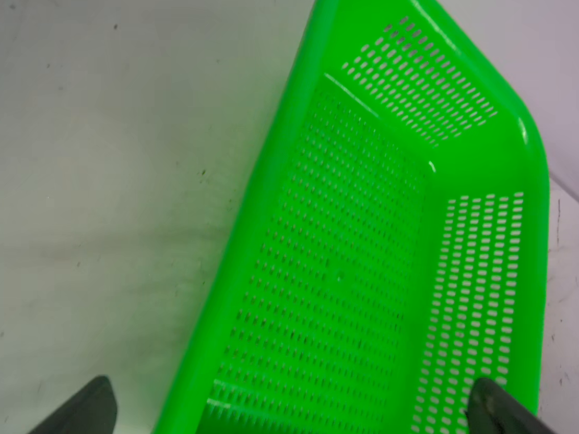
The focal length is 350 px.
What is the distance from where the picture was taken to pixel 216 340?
0.490ft

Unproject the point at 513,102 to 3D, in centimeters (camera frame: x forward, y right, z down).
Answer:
(29.6, 19.3, -9.3)

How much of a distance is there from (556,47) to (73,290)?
1.613ft

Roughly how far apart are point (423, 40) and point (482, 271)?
191mm

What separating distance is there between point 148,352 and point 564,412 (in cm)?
55.9

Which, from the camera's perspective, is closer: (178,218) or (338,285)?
(178,218)

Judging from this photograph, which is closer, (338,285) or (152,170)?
(152,170)

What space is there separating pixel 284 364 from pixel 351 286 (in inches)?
3.27

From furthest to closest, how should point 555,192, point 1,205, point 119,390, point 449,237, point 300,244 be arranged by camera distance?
point 555,192 > point 449,237 > point 300,244 > point 119,390 > point 1,205

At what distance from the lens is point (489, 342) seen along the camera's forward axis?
0.944 feet

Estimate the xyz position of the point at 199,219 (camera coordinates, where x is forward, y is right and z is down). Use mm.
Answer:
(250, -63, 1)

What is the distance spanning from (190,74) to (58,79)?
8.3 cm

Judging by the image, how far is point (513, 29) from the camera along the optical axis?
1.186ft

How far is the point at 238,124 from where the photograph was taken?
27.3 centimetres

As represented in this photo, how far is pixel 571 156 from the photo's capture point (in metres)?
0.521

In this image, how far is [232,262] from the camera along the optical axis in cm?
15.7

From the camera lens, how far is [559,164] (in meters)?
0.546

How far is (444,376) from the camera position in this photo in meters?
0.303

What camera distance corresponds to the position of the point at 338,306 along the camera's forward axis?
0.969 feet

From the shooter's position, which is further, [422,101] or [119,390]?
[422,101]

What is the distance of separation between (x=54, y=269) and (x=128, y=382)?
76mm

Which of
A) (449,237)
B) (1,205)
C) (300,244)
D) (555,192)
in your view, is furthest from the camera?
(555,192)

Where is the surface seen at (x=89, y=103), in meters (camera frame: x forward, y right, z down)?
(0.220, -0.125, -0.067)
